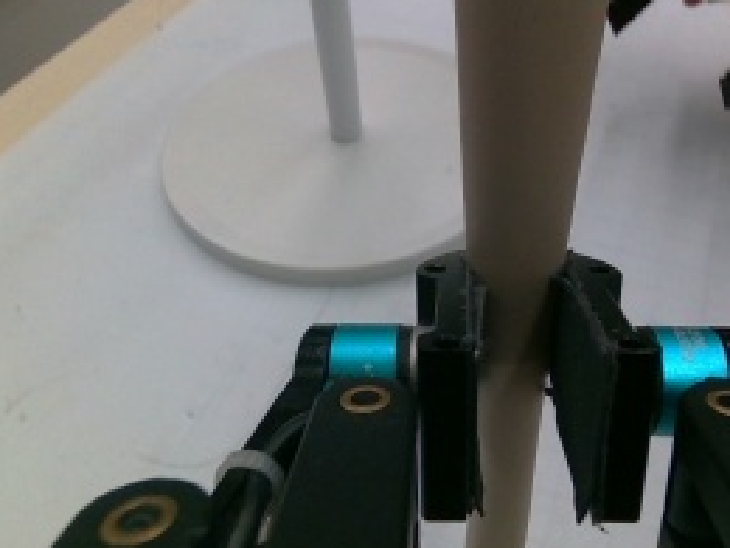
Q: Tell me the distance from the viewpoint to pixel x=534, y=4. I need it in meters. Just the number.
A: 0.067
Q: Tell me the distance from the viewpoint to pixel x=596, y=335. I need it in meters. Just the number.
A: 0.070
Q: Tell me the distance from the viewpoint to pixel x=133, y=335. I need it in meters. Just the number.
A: 0.302
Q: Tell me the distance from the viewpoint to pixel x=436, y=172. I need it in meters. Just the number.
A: 0.338
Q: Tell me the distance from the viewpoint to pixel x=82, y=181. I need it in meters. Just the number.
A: 0.373
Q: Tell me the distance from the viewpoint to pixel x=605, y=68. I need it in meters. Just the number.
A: 0.405
